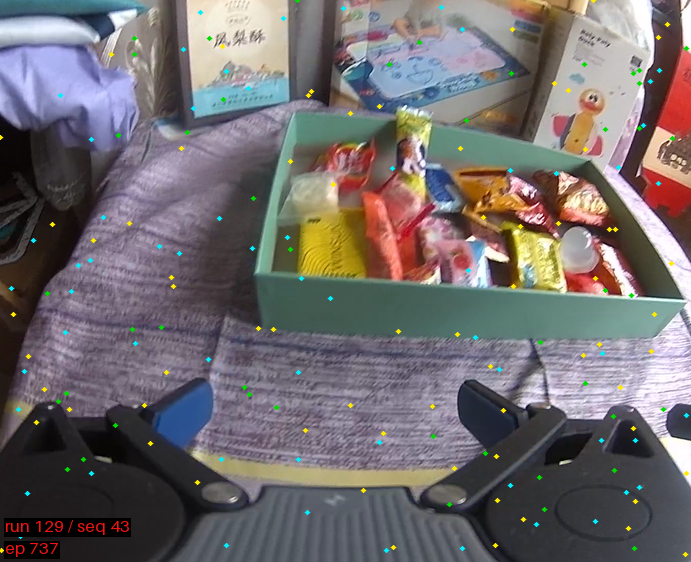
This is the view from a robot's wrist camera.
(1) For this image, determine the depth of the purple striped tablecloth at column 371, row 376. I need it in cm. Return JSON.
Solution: {"result_cm": 25.0}
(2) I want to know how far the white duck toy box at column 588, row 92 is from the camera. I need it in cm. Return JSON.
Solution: {"result_cm": 42.2}
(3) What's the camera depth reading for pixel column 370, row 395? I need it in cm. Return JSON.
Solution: {"result_cm": 24.1}
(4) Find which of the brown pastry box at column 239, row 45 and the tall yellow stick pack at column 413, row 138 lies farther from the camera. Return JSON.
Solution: {"result": "brown pastry box"}
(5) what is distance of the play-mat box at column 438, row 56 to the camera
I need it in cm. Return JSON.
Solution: {"result_cm": 47.0}
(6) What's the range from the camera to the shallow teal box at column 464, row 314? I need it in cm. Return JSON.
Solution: {"result_cm": 25.4}
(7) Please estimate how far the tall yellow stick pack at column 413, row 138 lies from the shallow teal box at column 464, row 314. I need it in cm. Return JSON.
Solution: {"result_cm": 20.6}
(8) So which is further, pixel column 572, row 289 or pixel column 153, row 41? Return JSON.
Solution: {"result": "pixel column 153, row 41"}
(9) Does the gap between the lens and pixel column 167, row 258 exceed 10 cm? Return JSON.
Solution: {"result": true}
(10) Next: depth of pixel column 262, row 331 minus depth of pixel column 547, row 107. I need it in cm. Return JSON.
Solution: {"result_cm": -19.6}
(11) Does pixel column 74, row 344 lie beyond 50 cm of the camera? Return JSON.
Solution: {"result": false}
